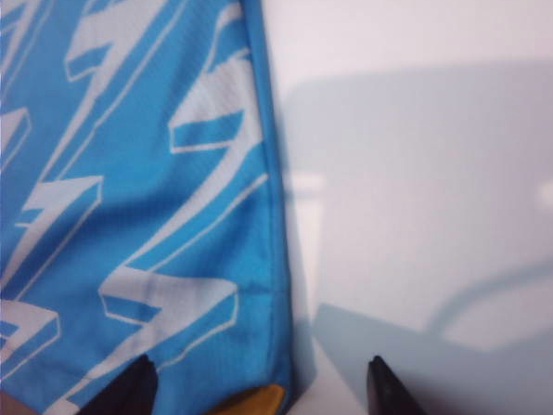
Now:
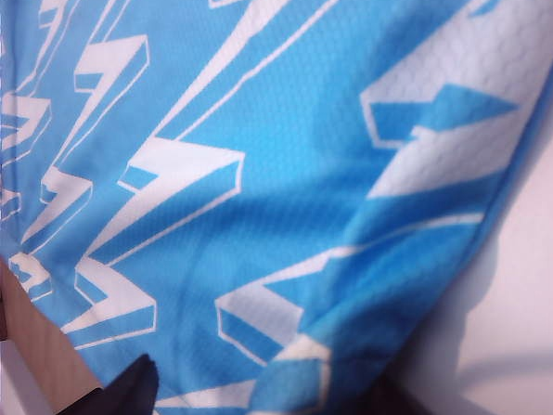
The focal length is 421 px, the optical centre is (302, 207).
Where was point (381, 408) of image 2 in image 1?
on the gripper
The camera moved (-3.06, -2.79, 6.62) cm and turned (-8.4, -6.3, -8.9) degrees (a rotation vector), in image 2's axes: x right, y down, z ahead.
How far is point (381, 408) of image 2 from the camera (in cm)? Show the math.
In image 1: it moves with the camera, so can't triangulate
Estimated depth ~ 8.2 cm
